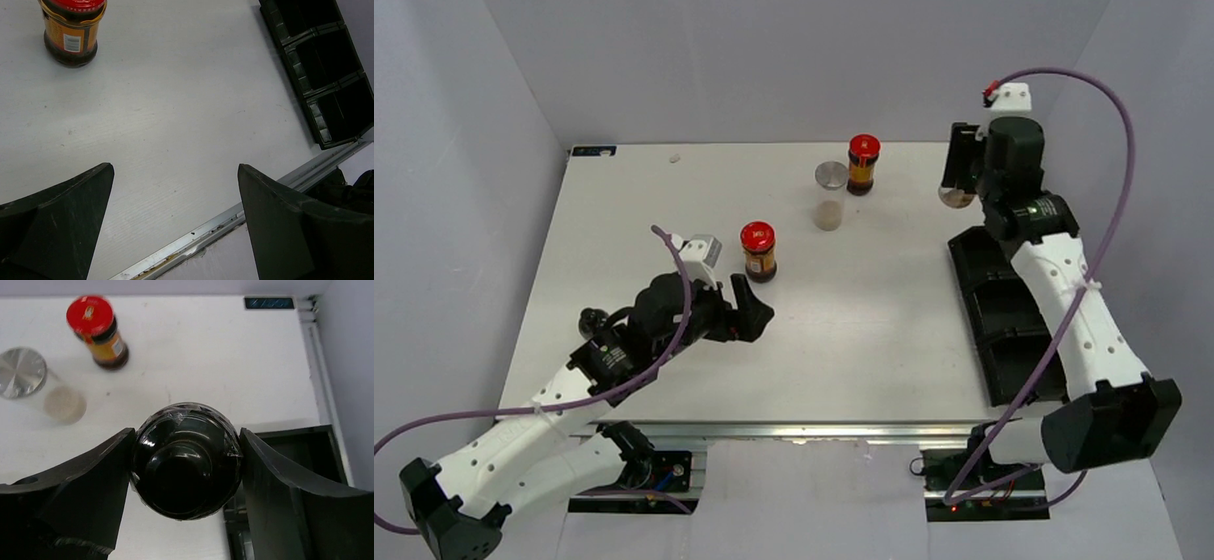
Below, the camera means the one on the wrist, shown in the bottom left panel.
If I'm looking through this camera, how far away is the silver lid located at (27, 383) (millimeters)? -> Roughly 316 mm.
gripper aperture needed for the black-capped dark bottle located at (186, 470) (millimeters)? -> The black-capped dark bottle located at (186, 470): about 51 mm.
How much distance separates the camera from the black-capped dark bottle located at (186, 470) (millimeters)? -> Depth: 109 mm.
